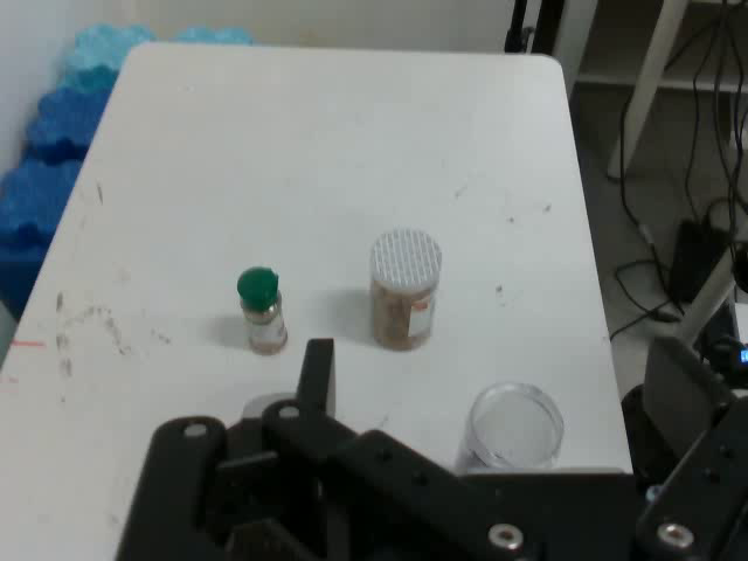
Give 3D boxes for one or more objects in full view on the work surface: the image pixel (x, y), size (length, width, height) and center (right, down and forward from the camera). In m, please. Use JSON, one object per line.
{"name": "clear plastic container", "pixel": [404, 263], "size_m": [0.060, 0.059, 0.120], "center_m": [0.028, 0.015, 0.666]}
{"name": "small green-capped bottle", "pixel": [257, 288], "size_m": [0.034, 0.034, 0.102], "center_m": [-0.102, 0.034, 0.664]}

